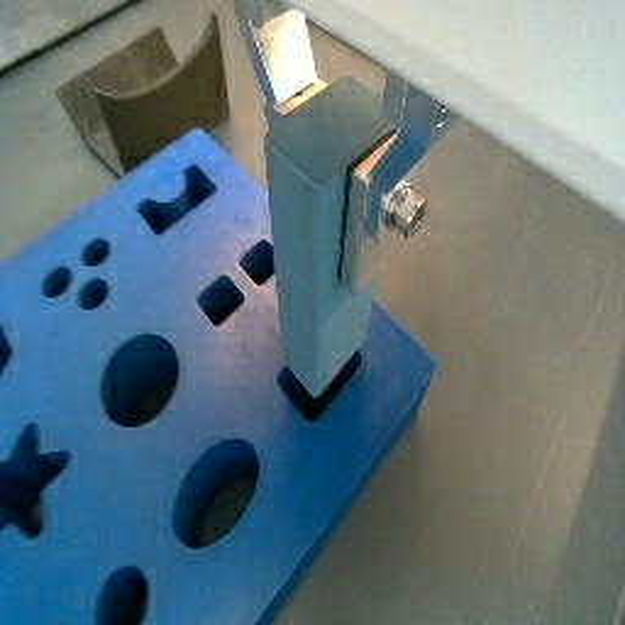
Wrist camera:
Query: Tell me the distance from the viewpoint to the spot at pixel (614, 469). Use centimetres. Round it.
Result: Somewhere near 24 cm.
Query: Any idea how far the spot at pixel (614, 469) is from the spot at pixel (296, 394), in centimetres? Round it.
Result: Straight line: 20 cm.
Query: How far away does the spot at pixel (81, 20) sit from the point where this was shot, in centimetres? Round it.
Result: Estimated at 46 cm.
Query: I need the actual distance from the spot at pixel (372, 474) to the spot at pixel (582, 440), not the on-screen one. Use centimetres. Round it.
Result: About 14 cm.
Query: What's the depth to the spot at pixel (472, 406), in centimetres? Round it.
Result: Somewhere near 25 cm.
